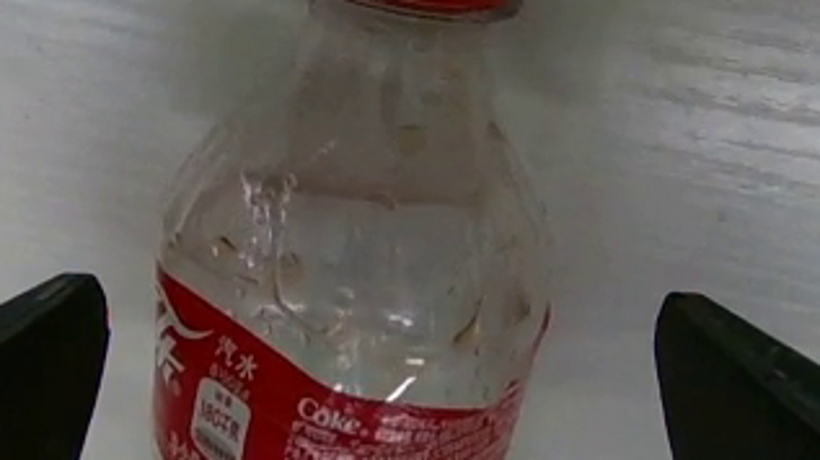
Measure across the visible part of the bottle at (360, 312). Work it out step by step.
Physical span ≈ 5.8 cm
Edges: (159, 303), (547, 322)
Span in pixels = √((547 − 159)² + (322 − 303)²) = 388 px
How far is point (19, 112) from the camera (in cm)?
17.6
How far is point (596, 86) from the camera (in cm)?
17.3
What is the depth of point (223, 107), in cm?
17.5
